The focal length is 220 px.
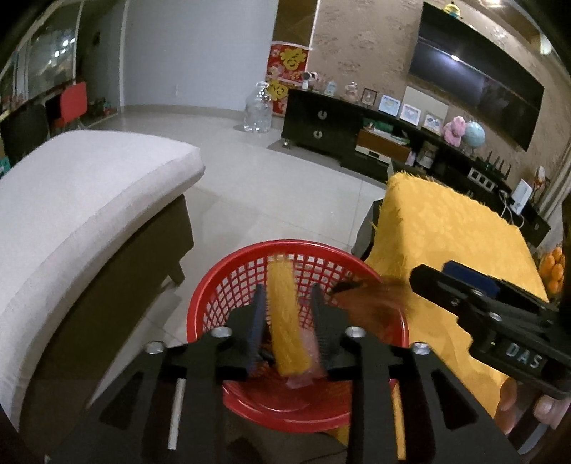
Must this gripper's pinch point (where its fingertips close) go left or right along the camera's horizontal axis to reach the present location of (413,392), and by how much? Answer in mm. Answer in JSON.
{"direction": "right", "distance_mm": 40}

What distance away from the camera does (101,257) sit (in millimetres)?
241

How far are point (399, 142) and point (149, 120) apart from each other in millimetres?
2401

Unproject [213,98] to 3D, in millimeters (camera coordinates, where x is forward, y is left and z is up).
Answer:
(1846, 743, 1420)

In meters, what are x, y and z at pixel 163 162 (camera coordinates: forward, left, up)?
(0.330, 0.215, 0.133)

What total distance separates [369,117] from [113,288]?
145.8cm

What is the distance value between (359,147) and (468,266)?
3.946 ft

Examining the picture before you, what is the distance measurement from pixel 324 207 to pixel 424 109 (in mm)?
1228

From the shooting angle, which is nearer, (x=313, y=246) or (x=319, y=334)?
(x=319, y=334)

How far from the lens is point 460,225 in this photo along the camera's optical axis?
0.393 meters

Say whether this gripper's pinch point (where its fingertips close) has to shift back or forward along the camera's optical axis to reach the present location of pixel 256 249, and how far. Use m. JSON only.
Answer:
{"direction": "forward", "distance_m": 0.121}

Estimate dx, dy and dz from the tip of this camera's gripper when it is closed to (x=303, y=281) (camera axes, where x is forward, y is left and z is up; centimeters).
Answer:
(16.2, -2.4, -2.4)

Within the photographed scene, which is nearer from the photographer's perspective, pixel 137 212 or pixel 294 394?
pixel 294 394

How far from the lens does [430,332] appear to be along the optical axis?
0.656 feet

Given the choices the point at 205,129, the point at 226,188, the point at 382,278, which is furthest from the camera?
the point at 205,129

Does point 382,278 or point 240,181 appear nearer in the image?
point 382,278

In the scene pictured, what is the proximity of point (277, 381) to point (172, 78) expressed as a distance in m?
2.832

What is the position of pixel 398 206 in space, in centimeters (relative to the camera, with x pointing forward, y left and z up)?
(39.5, -22.3, 6.2)

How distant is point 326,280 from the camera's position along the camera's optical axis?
286 mm

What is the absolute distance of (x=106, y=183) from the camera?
255 millimetres

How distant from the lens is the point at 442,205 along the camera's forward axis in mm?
436

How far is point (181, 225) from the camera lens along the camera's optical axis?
467mm

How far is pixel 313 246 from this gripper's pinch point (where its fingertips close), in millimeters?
142

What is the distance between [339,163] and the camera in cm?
142.5

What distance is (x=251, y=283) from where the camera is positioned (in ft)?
0.894

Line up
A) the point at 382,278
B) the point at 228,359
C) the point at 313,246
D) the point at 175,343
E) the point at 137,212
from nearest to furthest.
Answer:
the point at 228,359 → the point at 382,278 → the point at 313,246 → the point at 137,212 → the point at 175,343

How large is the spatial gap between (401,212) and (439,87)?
147.1cm
